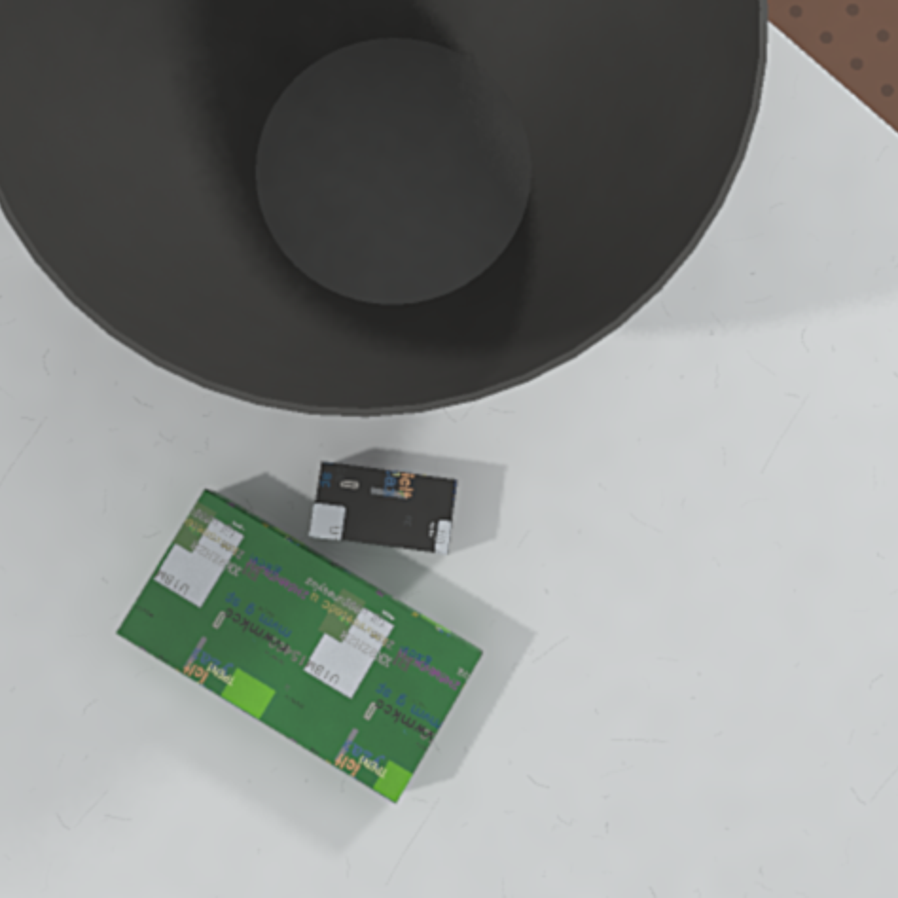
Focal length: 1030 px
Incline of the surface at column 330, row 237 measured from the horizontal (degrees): 0
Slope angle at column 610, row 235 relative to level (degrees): 62
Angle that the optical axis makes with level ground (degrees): 84
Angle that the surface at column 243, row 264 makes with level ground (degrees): 57
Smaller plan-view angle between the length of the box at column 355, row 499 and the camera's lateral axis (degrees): 8
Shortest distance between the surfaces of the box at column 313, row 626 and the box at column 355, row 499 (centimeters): 0.5
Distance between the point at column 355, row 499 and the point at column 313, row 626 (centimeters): 5.3
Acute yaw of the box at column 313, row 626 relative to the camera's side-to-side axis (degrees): 31
